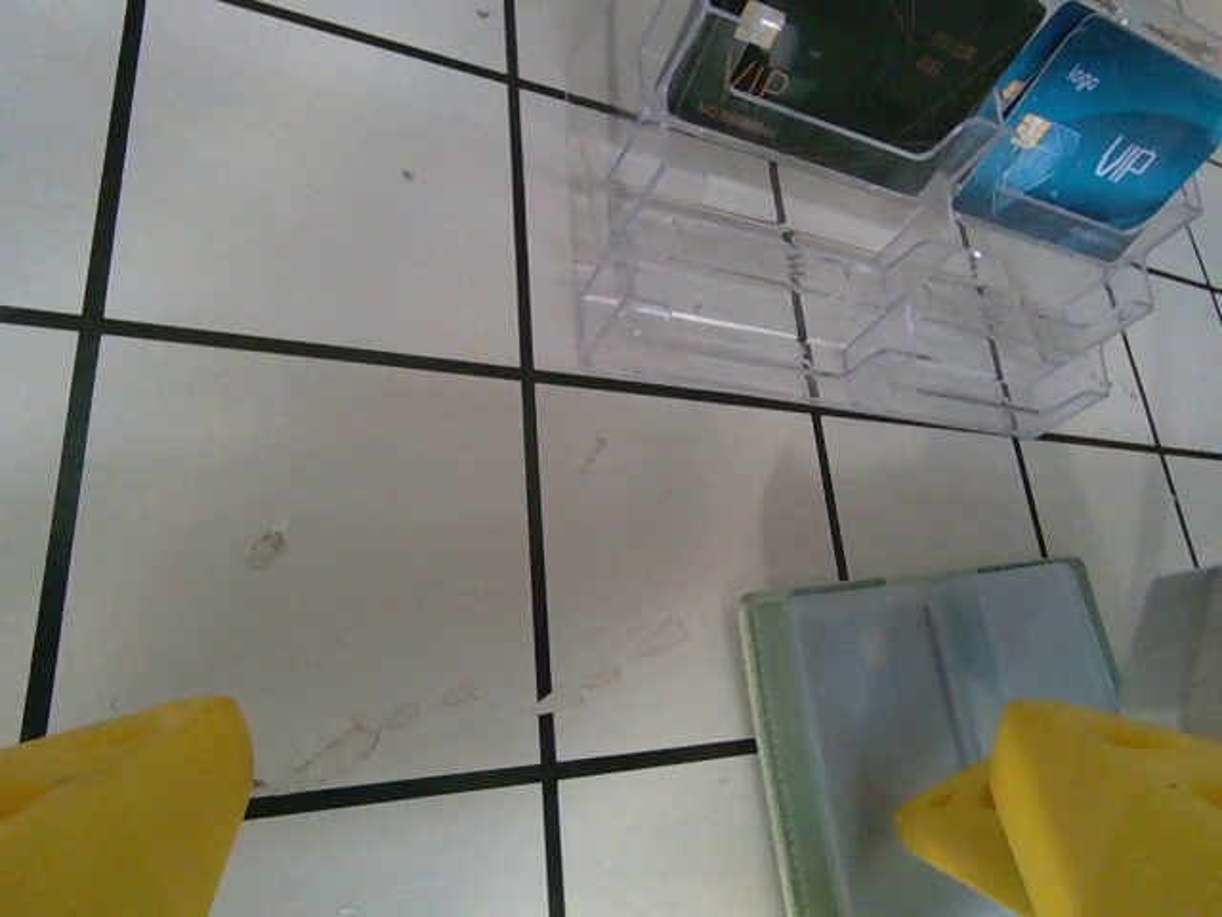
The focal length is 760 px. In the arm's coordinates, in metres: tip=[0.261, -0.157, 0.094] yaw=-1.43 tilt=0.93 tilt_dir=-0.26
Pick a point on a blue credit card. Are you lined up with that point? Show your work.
Blue credit card: at (1117, 119)
Going straight down, the gripper lands at: (436, 745)
Error right in the picture ≈ 0.167 m
Error up in the picture ≈ 0.175 m
Picture right, in the arm's axes = (cos(yaw), sin(yaw)) = (cos(-1.43), sin(-1.43)) = (0.140, -0.990)
Picture up, in the arm's axes = (-sin(yaw), cos(yaw)) = (0.990, 0.140)
Move = error right × picture right + error up × picture up = 0.167 × (0.140, -0.990) + 0.175 × (0.990, 0.140) = (0.197, -0.141) m
Goal = tip + move = (0.261, -0.157) + (0.197, -0.141) = (0.458, -0.298) m
Length of the move = √(0.197² + (-0.141)²) = 0.242 m
Lined up (within 0.02 m)? 0.242 ≥ 0.02, so no
